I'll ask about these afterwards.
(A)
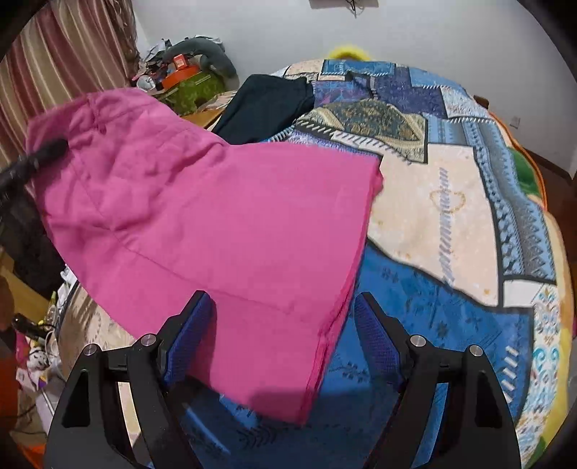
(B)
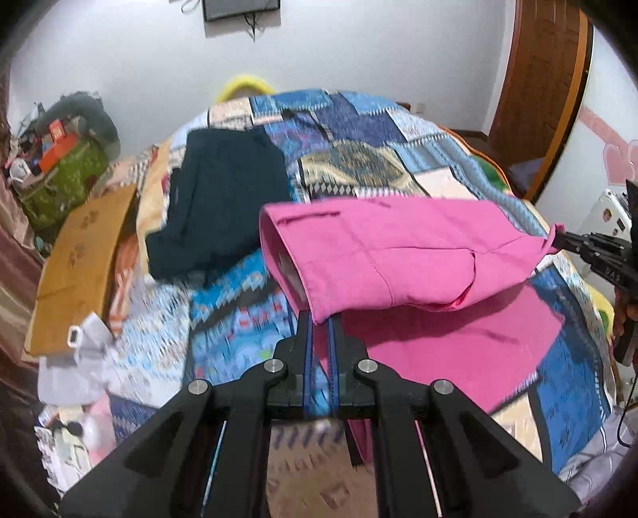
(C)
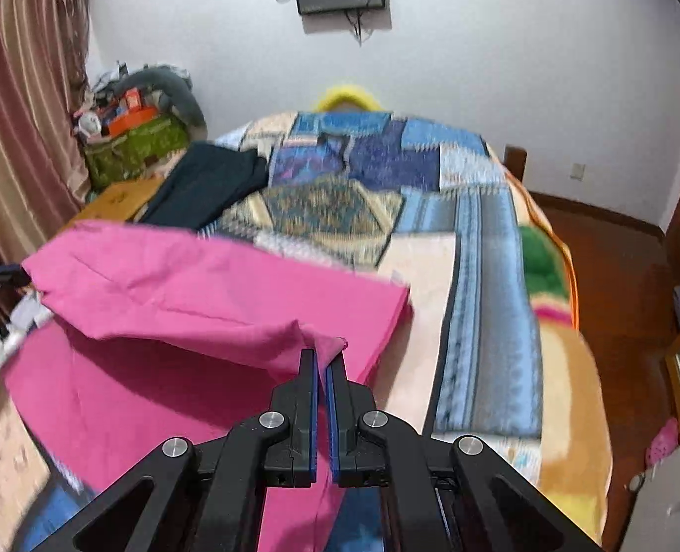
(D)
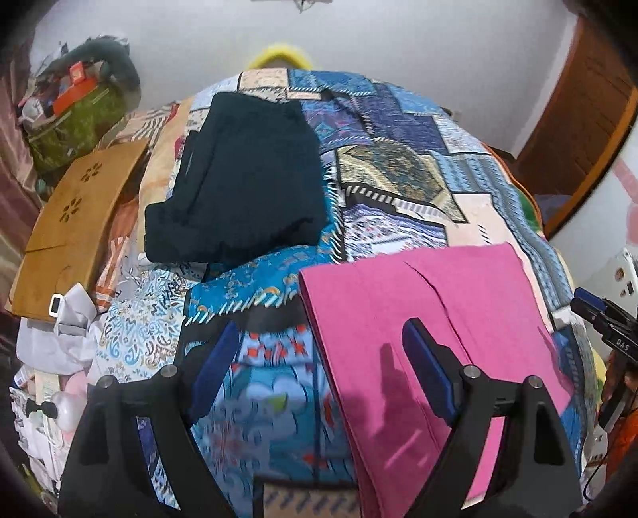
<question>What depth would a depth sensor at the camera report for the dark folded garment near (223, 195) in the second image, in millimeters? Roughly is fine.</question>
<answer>Around 366 millimetres.</answer>
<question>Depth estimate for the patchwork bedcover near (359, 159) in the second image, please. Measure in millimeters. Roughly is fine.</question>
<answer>Around 422 millimetres.</answer>
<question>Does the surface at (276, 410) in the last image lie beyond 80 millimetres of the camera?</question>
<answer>Yes.</answer>
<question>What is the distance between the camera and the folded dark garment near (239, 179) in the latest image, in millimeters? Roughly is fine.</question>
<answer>Around 309 millimetres.</answer>
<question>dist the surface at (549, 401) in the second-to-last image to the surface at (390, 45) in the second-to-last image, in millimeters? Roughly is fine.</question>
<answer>Around 1465 millimetres.</answer>
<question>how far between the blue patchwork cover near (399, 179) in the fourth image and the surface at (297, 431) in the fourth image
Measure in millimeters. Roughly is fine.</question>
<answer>Around 336 millimetres.</answer>
